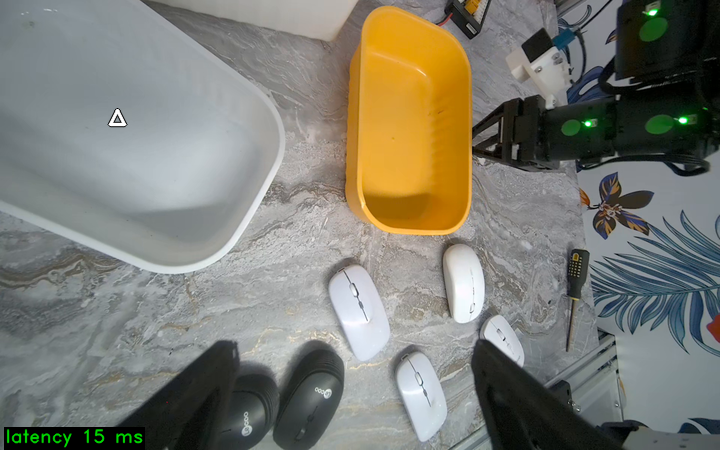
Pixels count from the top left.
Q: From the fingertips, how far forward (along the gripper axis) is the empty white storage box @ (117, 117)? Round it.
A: about 18 centimeters
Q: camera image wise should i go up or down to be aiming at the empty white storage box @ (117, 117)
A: up
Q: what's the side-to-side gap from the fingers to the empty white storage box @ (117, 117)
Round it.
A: left 22 centimeters
